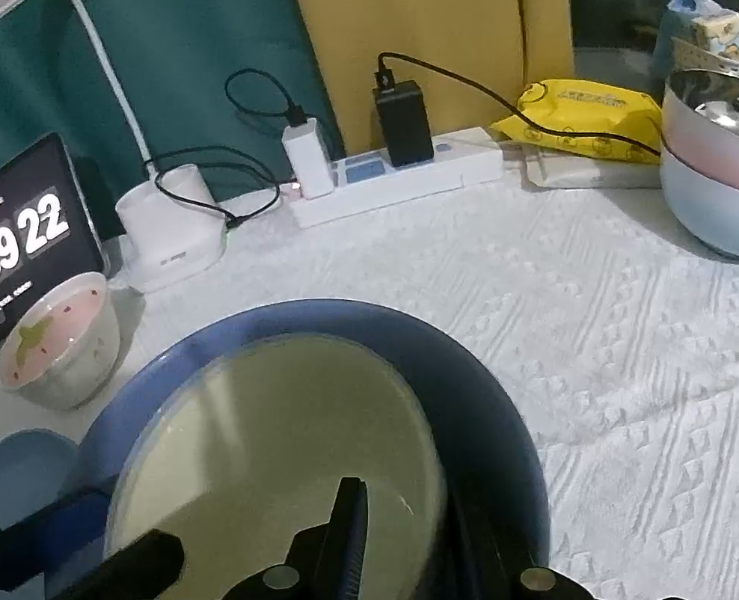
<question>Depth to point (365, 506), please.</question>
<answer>11.1 centimetres.</answer>
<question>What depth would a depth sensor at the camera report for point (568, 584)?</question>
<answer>6.7 centimetres.</answer>
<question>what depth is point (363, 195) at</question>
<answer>38.3 centimetres.</answer>
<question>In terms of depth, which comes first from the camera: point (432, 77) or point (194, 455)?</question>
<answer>Point (194, 455).</answer>
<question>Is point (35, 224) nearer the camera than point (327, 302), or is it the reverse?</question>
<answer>Point (327, 302).</answer>
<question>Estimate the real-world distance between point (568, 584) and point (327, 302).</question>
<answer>12.7 centimetres.</answer>
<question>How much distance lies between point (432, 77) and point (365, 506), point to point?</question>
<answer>37.4 centimetres.</answer>
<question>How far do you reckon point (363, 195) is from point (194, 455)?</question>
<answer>27.4 centimetres.</answer>
